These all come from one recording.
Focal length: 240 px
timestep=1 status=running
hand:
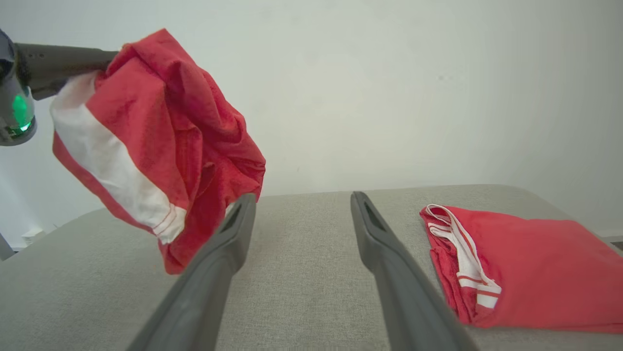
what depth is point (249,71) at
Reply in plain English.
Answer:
23.6 inches or so.
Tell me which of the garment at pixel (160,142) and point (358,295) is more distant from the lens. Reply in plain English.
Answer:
Probably point (358,295).
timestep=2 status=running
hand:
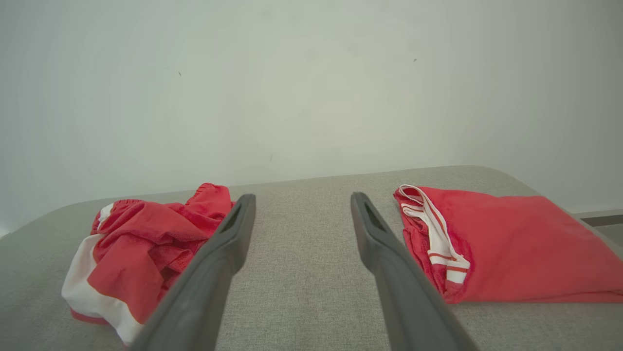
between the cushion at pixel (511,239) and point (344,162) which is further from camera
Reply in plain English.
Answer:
It would be point (344,162).
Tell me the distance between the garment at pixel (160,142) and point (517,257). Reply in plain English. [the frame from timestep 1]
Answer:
Best guess: 14.1 inches.
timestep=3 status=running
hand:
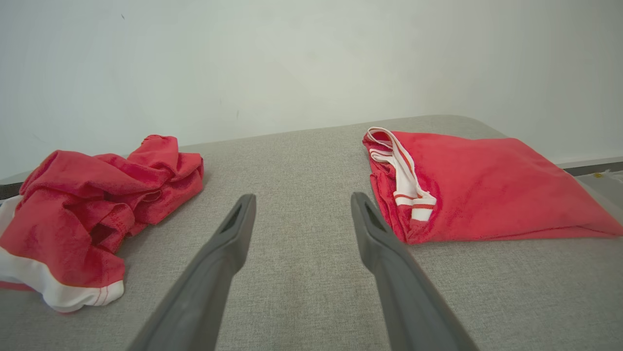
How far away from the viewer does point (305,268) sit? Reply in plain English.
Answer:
7.8 inches or so.
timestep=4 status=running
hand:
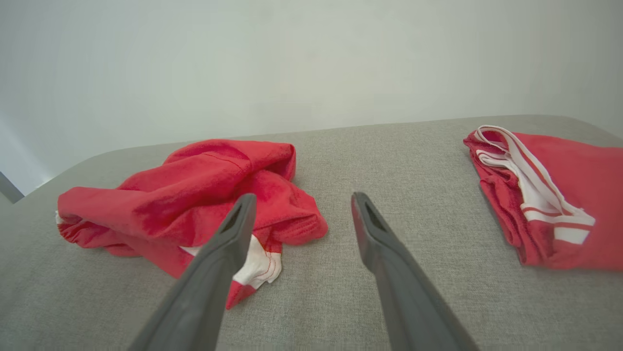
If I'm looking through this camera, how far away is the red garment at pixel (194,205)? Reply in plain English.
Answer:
The camera is 7.8 inches from the red garment at pixel (194,205).
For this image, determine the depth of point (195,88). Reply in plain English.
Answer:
About 24.7 inches from the camera.
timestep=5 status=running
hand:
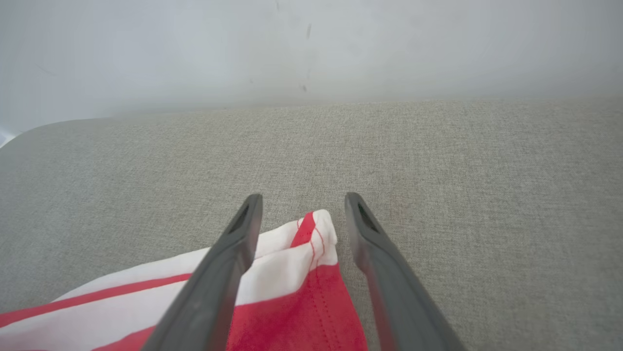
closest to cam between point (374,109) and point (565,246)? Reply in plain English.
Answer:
Point (565,246) is in front.
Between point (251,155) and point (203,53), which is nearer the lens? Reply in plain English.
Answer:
I'd say point (251,155).
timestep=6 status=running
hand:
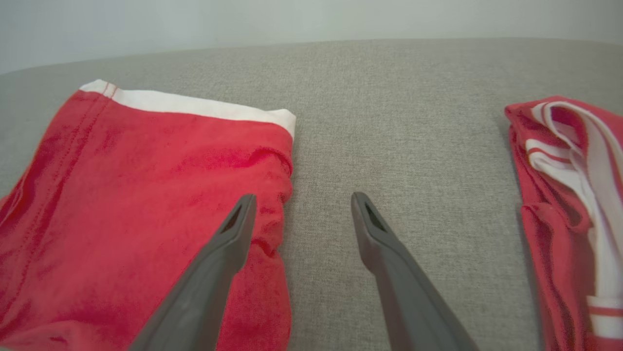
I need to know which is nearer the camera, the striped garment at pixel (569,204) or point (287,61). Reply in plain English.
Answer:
The striped garment at pixel (569,204) is closer to the camera.
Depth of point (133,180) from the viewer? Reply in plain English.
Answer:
That's 5.5 inches.
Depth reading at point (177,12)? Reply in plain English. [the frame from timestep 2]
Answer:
20.8 inches from the camera.
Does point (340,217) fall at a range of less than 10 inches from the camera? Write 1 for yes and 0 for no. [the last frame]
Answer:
1
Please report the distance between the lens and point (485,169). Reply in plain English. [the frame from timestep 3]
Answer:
Its depth is about 9.3 inches.
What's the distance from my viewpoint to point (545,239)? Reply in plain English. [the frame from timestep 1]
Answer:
Roughly 10.5 inches from the viewpoint.
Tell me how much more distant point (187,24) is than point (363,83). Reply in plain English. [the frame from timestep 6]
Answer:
About 8.7 inches.
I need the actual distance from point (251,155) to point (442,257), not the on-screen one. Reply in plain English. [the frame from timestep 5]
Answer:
Best guess: 6.5 inches.
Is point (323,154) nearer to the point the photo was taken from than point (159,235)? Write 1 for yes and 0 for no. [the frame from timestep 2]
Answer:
0
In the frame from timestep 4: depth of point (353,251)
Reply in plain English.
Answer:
It's about 8.0 inches away.
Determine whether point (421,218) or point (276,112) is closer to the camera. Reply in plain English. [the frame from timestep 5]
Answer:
The closer one is point (421,218).
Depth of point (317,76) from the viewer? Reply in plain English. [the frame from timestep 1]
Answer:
The camera is 23.1 inches from point (317,76).
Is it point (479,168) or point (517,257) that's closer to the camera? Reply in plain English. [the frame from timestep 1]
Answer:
Looks like point (517,257).
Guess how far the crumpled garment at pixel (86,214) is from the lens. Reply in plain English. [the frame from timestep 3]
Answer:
Around 7.7 inches.
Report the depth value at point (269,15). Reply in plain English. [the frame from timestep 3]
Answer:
19.7 inches, roughly.
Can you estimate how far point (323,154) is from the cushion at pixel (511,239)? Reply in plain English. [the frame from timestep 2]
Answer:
Just about 19.0 inches.
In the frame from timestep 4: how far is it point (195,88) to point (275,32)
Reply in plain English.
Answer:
About 10.3 inches apart.
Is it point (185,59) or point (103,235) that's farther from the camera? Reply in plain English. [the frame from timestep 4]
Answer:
Point (185,59), I'd say.
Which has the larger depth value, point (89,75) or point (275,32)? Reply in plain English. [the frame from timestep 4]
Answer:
Point (89,75) lies farther out.
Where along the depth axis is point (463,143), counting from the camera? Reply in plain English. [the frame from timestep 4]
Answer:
About 12.6 inches.
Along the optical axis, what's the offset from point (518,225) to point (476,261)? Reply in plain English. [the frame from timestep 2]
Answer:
-1.4 inches.
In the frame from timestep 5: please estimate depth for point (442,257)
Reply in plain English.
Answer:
5.0 inches from the camera.
